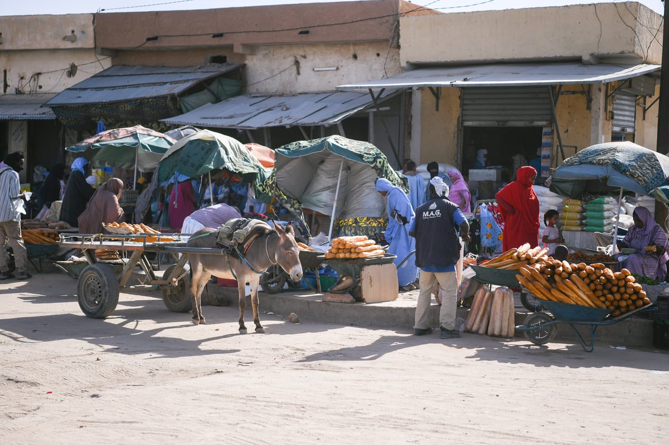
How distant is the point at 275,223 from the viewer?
9023 millimetres

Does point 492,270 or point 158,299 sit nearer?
point 492,270

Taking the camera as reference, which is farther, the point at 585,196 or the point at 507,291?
the point at 585,196

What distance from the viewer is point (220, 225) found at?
41.9ft

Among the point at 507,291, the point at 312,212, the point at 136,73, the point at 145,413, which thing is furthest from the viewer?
the point at 136,73

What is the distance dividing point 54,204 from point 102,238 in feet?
23.6

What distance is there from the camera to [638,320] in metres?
8.90

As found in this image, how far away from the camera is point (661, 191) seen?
30.8 ft

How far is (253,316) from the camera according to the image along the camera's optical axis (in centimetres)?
963

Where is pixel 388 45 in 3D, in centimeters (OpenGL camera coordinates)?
(125, 411, -1802)

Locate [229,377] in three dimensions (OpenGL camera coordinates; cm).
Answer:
(-92, -136, -680)

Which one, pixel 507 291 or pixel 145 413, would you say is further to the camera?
pixel 507 291

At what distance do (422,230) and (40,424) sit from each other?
5036 millimetres

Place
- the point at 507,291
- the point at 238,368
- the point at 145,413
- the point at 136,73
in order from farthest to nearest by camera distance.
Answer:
the point at 136,73, the point at 507,291, the point at 238,368, the point at 145,413

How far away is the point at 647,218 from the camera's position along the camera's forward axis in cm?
1017

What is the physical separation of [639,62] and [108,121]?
13534 millimetres

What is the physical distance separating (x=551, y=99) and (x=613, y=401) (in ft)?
30.7

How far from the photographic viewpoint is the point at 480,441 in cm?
497

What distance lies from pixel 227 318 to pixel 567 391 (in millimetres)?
5309

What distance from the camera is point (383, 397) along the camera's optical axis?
19.9 feet

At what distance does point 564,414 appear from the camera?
18.5 ft

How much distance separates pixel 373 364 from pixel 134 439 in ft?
9.87

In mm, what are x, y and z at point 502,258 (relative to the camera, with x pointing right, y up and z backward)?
(2002, -432, -9258)
